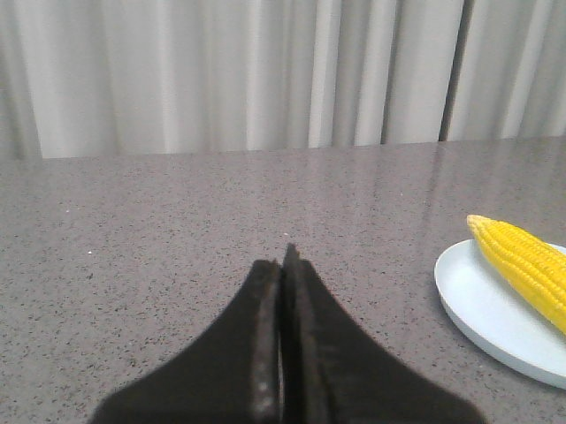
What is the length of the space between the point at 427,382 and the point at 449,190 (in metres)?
0.573

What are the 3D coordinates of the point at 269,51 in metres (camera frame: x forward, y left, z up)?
(0.668, 0.022, 0.216)

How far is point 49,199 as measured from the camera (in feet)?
1.784

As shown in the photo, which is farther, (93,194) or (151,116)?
(151,116)

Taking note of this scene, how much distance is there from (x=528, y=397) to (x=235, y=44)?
1.878 feet

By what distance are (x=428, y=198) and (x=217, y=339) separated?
0.538 meters

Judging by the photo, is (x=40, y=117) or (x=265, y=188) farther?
(x=40, y=117)

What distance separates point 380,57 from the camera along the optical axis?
0.707 m

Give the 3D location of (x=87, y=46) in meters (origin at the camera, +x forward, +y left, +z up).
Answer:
(0.627, 0.281, 0.210)

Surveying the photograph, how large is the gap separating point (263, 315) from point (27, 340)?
0.320 m

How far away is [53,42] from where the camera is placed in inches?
23.84

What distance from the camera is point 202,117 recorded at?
2.310ft

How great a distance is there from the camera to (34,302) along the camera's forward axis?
367 millimetres

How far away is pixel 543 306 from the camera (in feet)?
1.116

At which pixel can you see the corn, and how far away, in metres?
(526, 266), 0.362 metres

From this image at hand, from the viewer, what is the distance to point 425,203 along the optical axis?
1.824 ft

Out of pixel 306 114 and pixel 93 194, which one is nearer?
pixel 93 194

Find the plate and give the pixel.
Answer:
(477, 304)

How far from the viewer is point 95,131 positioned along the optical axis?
67.6 cm
